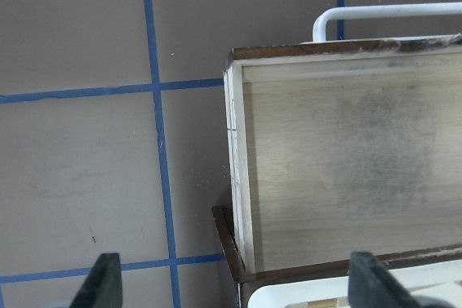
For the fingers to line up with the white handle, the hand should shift 8 inches right.
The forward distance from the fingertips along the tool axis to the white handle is 9 inches.
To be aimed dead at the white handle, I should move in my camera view up.
